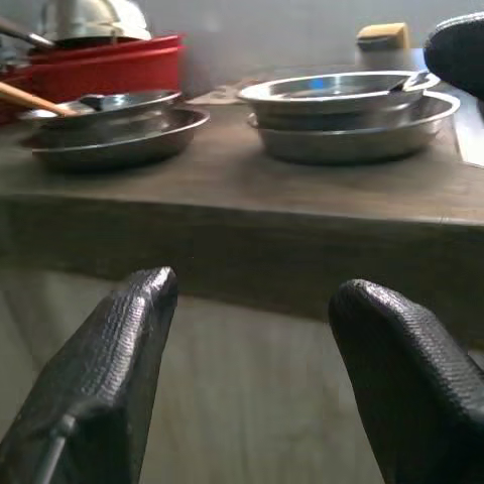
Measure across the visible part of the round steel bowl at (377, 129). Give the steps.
True span ≈ 13.6 cm
Opposite edges: (264, 144), (444, 121)
Span in the image = √((444 - 264)² + (144 - 121)²) = 181 px
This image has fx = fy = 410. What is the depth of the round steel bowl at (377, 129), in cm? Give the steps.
Depth = focal length · true span / span in the image = 410 · 13.6 / 181 = 30.8 cm
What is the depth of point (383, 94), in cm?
26.8
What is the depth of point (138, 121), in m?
0.38
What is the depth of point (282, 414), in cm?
36.1
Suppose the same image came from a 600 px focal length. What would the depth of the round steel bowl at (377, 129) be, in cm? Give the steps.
Depth = focal length · true span / span in the image = 600 · 13.6 / 181 = 45.1 cm
